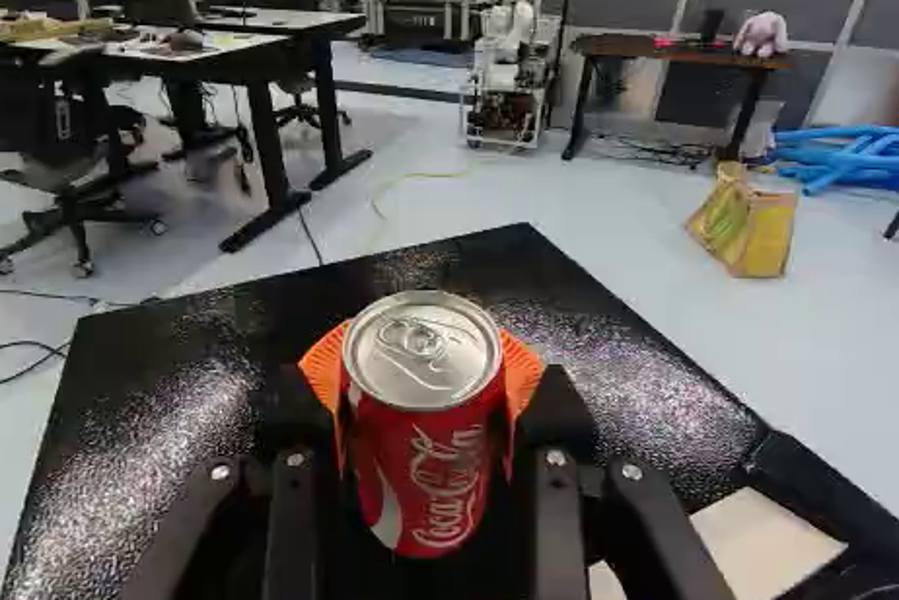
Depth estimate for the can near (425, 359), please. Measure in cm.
15.8 cm
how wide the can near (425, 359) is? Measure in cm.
4.6 cm
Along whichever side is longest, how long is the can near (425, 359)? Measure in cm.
11.2 cm
